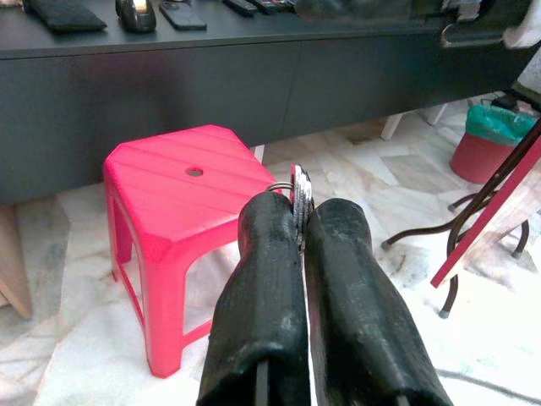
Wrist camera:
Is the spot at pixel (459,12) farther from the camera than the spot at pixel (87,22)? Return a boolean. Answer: False
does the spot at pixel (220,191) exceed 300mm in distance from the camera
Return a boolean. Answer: True
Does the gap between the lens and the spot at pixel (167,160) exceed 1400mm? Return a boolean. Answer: False
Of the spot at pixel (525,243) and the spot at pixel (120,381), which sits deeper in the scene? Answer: The more distant is the spot at pixel (525,243).
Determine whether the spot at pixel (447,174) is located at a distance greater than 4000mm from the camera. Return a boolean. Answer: False
